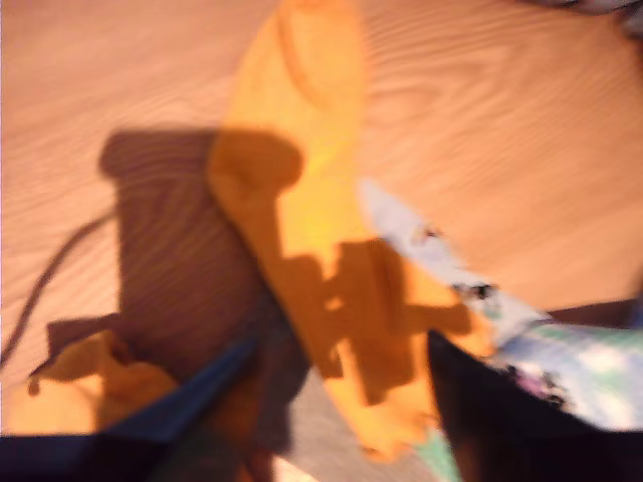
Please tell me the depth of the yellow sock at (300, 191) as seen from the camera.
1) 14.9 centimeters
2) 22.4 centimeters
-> 2
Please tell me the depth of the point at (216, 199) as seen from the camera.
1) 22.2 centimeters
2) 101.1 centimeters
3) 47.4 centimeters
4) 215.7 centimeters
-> 1
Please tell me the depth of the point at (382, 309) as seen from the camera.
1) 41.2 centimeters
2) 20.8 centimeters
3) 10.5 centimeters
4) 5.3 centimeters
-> 2
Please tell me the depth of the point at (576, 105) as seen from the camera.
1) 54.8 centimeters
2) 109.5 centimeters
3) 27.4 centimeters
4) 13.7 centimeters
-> 3
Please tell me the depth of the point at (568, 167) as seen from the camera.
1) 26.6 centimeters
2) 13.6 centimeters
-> 1
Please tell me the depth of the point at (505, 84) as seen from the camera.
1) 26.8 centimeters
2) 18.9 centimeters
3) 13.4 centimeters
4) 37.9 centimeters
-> 1
